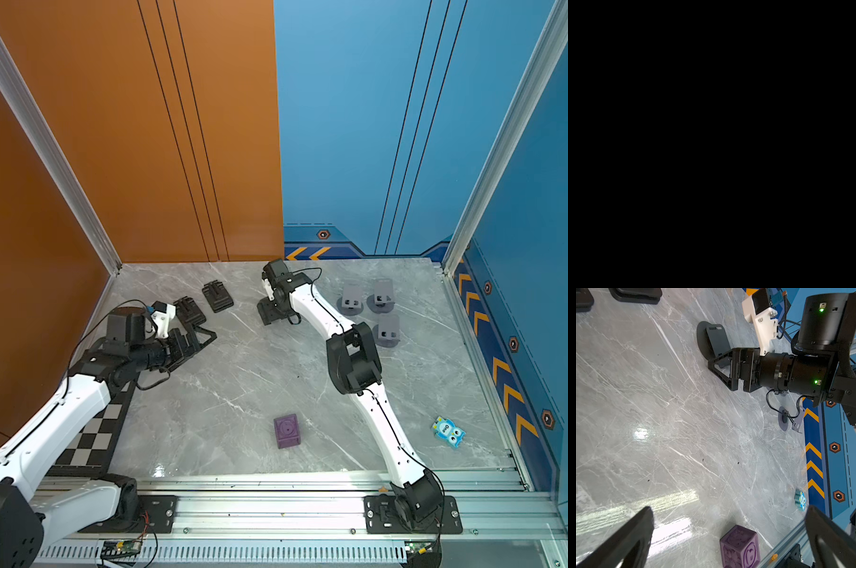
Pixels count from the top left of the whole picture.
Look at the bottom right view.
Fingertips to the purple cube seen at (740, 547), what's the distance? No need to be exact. roughly 25cm
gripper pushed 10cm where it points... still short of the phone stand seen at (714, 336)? yes
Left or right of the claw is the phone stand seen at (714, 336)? left
